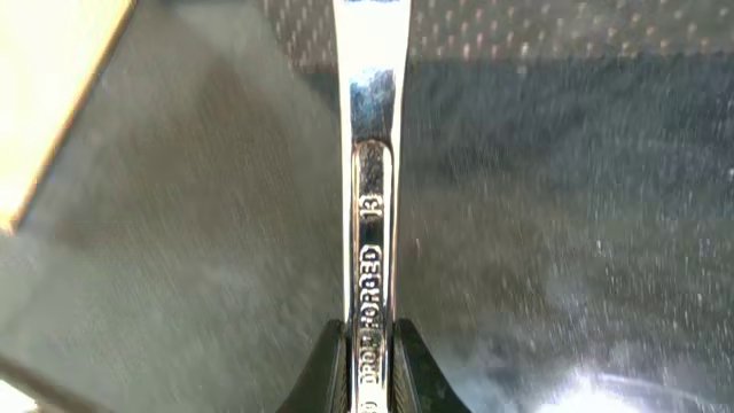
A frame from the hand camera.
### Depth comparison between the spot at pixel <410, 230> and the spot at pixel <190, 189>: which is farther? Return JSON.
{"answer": "spot at pixel <190, 189>"}

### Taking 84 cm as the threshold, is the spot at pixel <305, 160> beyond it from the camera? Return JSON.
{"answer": false}

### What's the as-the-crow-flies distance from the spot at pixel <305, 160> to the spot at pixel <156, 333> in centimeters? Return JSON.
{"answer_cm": 23.0}

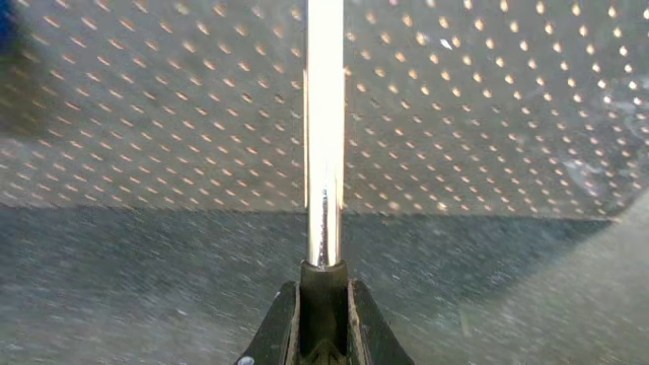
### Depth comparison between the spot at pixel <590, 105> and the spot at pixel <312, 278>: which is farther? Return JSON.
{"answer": "spot at pixel <590, 105>"}

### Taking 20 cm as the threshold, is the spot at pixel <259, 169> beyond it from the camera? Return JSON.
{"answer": true}

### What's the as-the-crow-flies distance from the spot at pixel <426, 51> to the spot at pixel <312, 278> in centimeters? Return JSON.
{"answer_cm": 22.5}

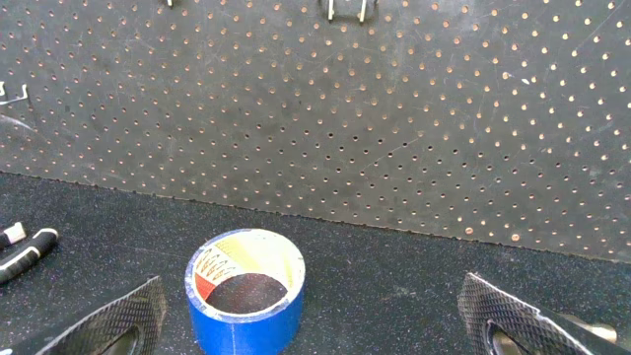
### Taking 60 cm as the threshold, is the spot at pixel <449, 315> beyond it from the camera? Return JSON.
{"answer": false}

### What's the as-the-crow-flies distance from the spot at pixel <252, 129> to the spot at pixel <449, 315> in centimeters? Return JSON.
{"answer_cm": 26.6}

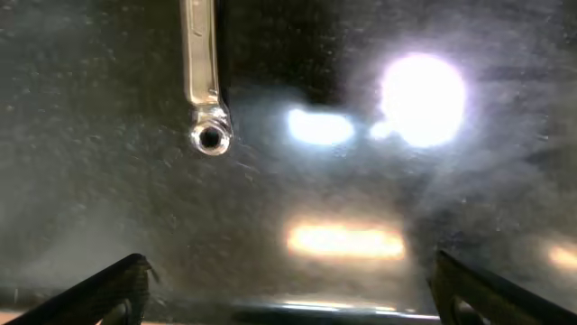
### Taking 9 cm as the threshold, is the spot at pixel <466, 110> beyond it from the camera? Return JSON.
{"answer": true}

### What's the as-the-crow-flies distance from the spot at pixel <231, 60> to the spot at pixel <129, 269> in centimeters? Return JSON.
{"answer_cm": 9.4}

